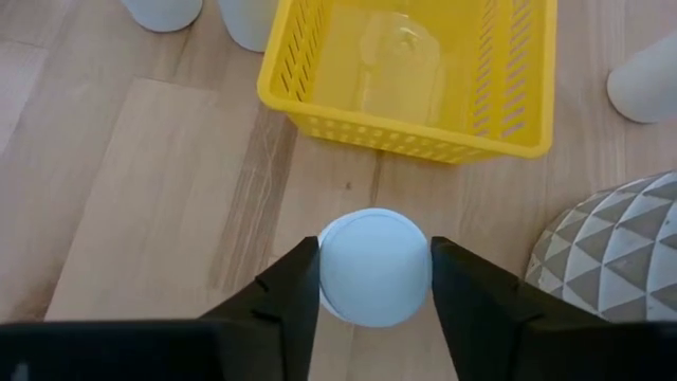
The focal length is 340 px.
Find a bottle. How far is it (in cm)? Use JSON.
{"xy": [642, 80], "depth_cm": 18.4}
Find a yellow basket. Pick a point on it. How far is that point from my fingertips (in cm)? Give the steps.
Where the fingertips would meet: at (373, 250), depth ~ 10.9 cm
Yellow basket: at (409, 77), depth ~ 19.6 cm
Forward = object depth - fingertip depth = 19.6 - 10.9 = 8.7 cm
Right of the fingertips ~ 3.0 cm
Down from the fingertips ~ -8.4 cm
Distance = sqrt(forward**2 + right**2 + down**2) = sqrt(8.7**2 + 3.0**2 + (-8.4)**2) = 12.5 cm
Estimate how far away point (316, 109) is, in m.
0.13
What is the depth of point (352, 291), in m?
0.10
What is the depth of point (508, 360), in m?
0.06
